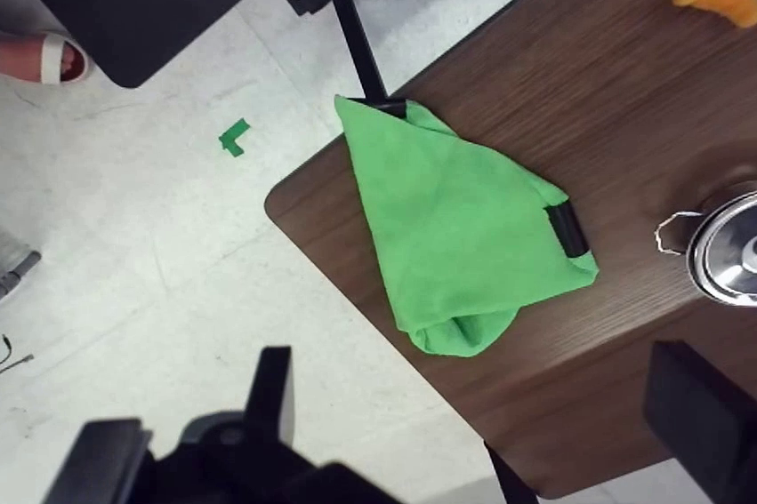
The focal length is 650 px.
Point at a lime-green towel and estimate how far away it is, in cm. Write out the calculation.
Location: (462, 233)
Edges: (371, 236), (553, 184)
Apparent size = sqrt((553 - 371)^2 + (236 - 184)^2) = 189 px
Real size ≈ 15.1 cm
Depth = focal length * real size / apparent size = 650 * 15.1 / 189 = 51.9 cm
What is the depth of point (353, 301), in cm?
60.3
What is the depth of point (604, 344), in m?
0.579
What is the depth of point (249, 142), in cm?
133.1
